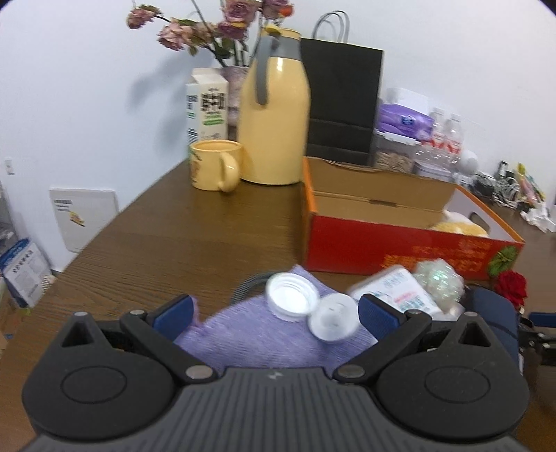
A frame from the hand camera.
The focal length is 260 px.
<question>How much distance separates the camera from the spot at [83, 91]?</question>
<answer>0.619 m</answer>
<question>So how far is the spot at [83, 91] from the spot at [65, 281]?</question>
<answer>0.806 m</answer>
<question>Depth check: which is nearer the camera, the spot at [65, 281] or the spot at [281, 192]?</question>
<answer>The spot at [65, 281]</answer>
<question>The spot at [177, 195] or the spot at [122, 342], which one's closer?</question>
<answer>The spot at [122, 342]</answer>
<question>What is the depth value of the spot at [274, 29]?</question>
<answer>0.345 m</answer>
